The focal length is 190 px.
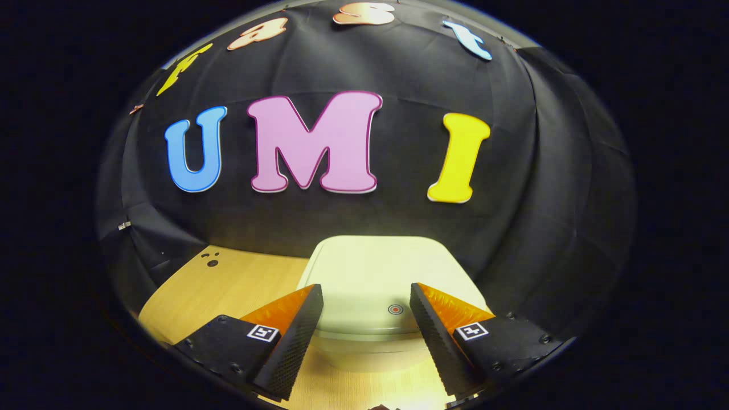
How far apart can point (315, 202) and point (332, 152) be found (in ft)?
0.546

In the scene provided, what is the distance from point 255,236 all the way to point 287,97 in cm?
53.7

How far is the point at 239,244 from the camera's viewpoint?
615 millimetres

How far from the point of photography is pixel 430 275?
7.91 inches

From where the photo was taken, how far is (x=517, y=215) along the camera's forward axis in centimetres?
51.1

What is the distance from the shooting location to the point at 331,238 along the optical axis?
0.298 metres

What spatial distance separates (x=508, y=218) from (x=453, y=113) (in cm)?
48.7

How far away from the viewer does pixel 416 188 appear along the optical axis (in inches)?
19.38

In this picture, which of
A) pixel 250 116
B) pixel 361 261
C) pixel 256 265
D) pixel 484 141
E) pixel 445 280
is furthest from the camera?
pixel 256 265

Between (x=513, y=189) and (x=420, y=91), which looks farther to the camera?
(x=513, y=189)

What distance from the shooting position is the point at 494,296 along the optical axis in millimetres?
560

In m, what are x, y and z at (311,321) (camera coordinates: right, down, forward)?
(-0.037, 0.087, 0.101)

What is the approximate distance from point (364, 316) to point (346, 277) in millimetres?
67

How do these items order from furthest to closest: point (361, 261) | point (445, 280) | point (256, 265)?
1. point (256, 265)
2. point (361, 261)
3. point (445, 280)

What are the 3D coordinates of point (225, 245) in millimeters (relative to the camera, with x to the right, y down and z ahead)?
(-623, 173, 625)

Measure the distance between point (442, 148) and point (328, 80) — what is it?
1.189 feet

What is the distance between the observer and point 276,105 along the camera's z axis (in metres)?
0.349

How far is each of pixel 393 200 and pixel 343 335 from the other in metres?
0.428

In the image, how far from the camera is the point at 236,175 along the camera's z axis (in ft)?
1.426

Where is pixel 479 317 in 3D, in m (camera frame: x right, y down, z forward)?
(0.068, 0.071, 0.073)

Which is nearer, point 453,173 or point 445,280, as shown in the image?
point 445,280

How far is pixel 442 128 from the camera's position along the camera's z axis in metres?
0.402

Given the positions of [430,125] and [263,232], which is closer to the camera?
[430,125]
